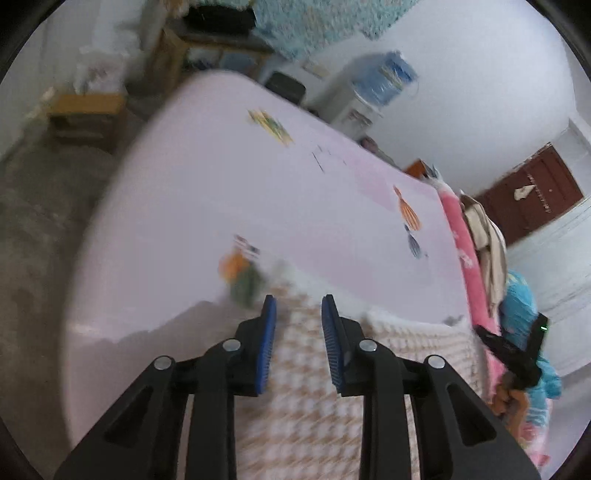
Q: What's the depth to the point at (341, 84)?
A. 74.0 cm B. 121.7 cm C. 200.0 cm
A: B.
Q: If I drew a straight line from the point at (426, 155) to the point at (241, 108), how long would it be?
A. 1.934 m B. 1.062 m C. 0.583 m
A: A.
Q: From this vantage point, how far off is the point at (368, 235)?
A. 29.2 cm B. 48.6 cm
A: A.
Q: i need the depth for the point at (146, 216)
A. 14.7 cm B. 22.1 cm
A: A.
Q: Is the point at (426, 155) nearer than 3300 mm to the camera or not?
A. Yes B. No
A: A.
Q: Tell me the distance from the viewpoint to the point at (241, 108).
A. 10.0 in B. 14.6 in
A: A.
